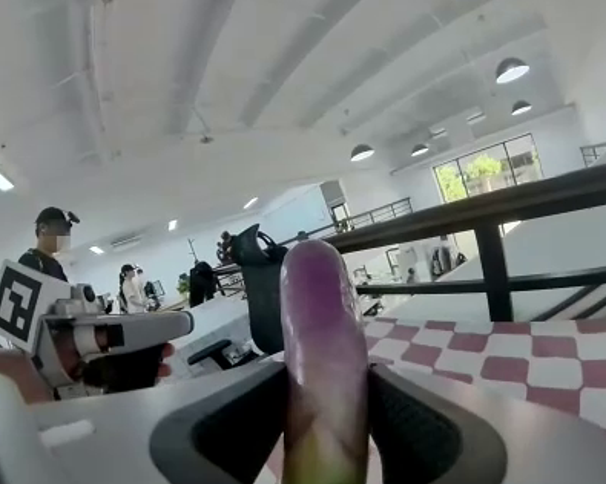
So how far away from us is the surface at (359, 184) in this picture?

about 6.00 m

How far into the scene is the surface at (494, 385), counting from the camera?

about 0.27 m

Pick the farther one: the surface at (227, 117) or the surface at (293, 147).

the surface at (293, 147)

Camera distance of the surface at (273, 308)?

about 1.01 m

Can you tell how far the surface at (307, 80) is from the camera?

about 3.83 m

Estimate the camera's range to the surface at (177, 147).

about 4.34 m

